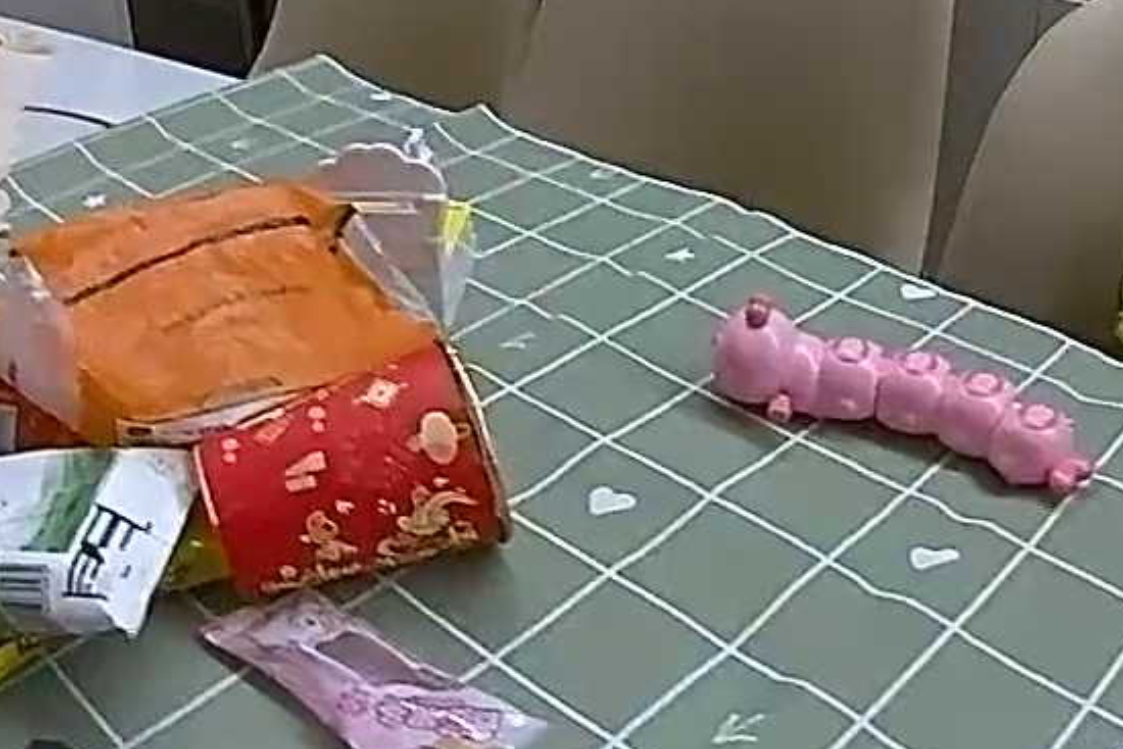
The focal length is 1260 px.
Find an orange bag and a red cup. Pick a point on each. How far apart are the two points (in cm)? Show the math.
Orange bag: pixel (203, 309), depth ≈ 40.2 cm
Red cup: pixel (354, 468), depth ≈ 35.3 cm
Difference across the image ≈ 8.0 cm
Depth difference = 40.2 - 35.3 = 4.9 cm
Distance = sqrt(difference across the image^2 + depth difference^2) = sqrt(8.0^2 + 4.9^2) = 9.4 cm
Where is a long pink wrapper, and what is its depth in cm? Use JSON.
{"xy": [388, 705], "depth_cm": 31.8}
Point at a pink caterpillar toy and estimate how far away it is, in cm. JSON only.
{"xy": [895, 403], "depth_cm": 43.8}
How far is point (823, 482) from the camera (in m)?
0.425
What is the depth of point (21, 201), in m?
0.637
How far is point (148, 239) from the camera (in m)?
0.420
